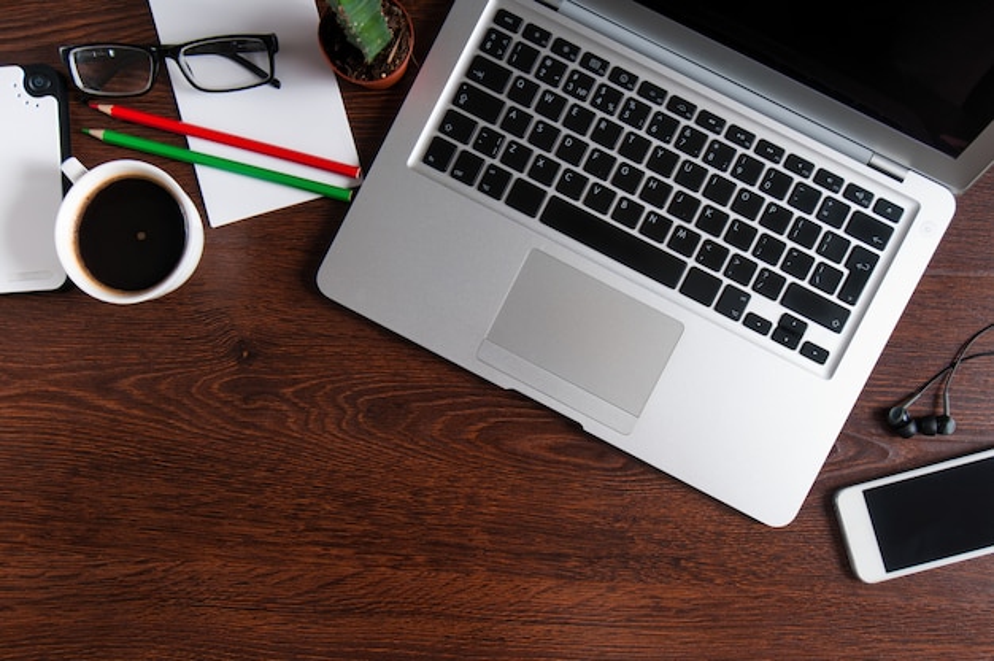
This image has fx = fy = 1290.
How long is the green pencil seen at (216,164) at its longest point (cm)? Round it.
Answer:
17 cm
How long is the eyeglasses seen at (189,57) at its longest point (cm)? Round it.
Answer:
13 cm
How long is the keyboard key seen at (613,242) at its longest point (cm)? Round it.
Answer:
9 cm
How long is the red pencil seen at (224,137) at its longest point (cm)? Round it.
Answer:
17 cm
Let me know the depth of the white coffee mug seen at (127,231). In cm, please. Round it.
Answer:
77 cm
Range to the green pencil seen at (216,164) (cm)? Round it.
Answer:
79 cm
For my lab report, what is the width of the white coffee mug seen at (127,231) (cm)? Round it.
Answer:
8 cm
